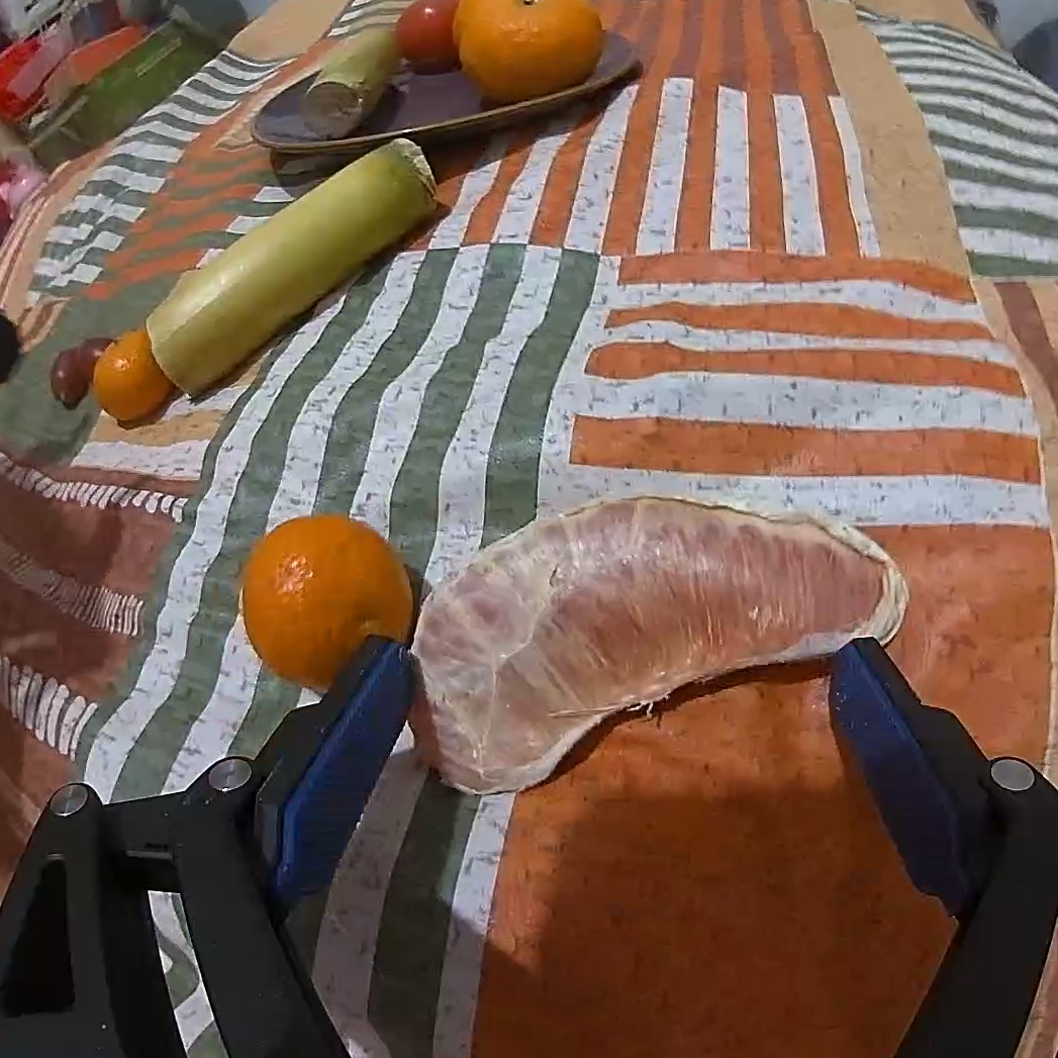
[request] To blur out the small orange at (326, 597) for privacy, which half of the image can stay sharp, right or left?
[reply] Right
[request] Where would you grab the small orange at (326, 597), its right or left side, to pull it in toward the middle of the image?
[reply] Right
